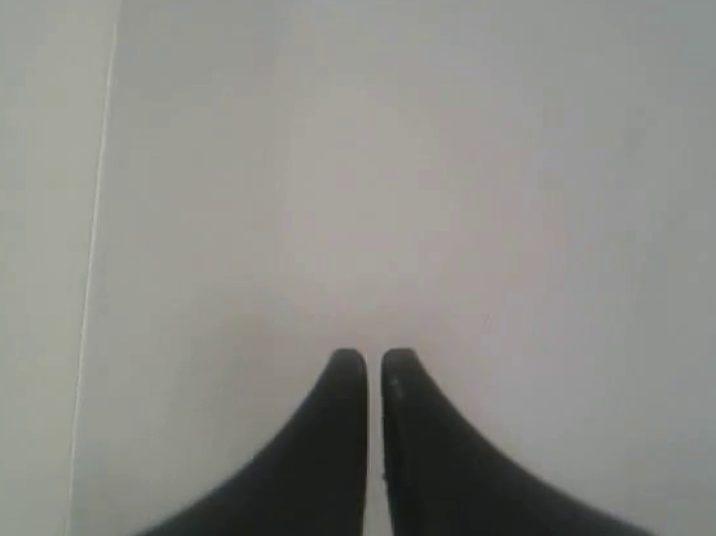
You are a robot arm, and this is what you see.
1. What's the spatial distance between the spot at (x=359, y=115) and the spot at (x=623, y=82)?
[A] 2in
[B] 1in
[C] 3in
[D] 6in
D
2. Length of the straight line joining the spot at (x=301, y=79) and the spot at (x=315, y=0)?
[A] 2in
[B] 1in
[C] 4in
A
3. Need depth of the spot at (x=315, y=0) from the camera.
[A] 16in
[B] 7in
A
4. Can you tell how far the spot at (x=359, y=115) is from the camera?
[A] 54in
[B] 29in
[C] 16in
[D] 8in
C
5. Depth reading at the spot at (x=292, y=61)?
[A] 11in
[B] 16in
B
6. What's the camera's distance to the spot at (x=623, y=82)?
[A] 15in
[B] 25in
A
7. Checking: how far is the spot at (x=673, y=5) from my camera right now?
[A] 5in
[B] 15in
[C] 9in
[D] 25in
B
